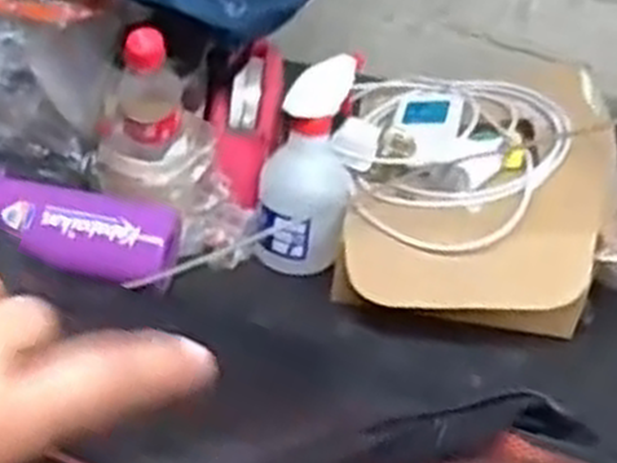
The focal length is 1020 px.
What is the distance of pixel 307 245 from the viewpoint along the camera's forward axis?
3.003 feet

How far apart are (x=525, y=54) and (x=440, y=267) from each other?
470 mm

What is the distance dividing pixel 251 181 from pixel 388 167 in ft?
0.399

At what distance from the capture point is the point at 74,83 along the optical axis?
95.2 centimetres

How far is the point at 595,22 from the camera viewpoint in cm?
121.0

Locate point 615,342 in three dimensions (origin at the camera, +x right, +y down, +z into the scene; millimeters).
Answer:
(248, 93, 889)

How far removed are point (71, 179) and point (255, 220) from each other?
0.191m

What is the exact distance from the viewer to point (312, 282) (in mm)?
921

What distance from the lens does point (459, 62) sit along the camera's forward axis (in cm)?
123.8

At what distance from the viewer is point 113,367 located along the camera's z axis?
26.9 centimetres

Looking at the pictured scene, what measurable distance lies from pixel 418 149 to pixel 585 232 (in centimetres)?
16.2

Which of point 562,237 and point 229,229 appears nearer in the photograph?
point 562,237

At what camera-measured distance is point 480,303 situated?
32.97 inches

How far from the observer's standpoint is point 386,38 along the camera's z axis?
1.227 meters

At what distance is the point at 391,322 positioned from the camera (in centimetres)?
90.0

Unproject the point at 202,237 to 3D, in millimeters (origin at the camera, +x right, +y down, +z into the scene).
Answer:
(-98, 5, 943)

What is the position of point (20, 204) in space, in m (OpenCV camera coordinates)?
(-0.247, -0.024, 0.856)

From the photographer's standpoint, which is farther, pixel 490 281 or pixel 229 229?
pixel 229 229

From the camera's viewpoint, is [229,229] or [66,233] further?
[229,229]

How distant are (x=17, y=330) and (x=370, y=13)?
1.029 metres

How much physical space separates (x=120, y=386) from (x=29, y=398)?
0.092 feet
